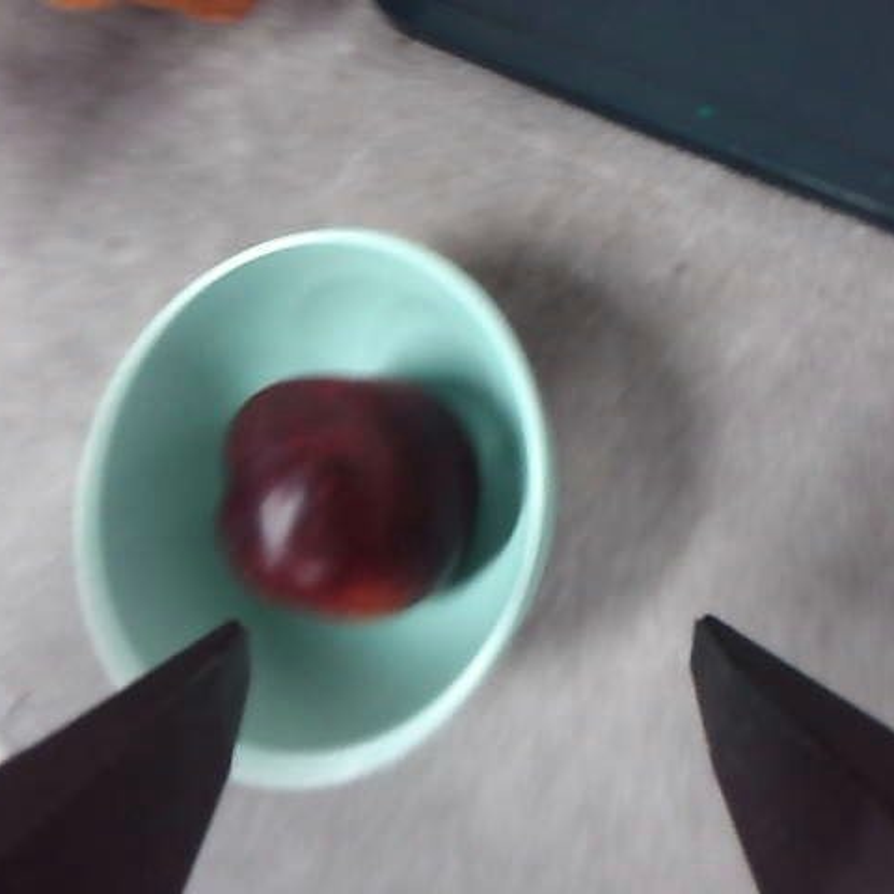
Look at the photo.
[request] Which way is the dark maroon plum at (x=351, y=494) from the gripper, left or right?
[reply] left
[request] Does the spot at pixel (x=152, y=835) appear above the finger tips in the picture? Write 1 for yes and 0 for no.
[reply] 0.
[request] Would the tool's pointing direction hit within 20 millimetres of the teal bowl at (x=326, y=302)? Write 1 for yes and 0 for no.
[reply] 0
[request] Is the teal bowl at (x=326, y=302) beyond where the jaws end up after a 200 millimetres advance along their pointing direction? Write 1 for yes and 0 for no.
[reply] 0
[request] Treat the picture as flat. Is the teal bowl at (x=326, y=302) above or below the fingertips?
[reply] The teal bowl at (x=326, y=302) appears above the fingertips in the picture.
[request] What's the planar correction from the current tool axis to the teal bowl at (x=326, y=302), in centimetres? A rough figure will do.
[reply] To center the teal bowl at (x=326, y=302) on the tool axis, the gripper moves 4 centimetres to the left and 3 centimetres up.
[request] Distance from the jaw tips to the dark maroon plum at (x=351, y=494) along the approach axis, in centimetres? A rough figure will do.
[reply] The dark maroon plum at (x=351, y=494) is 6 centimetres ahead.
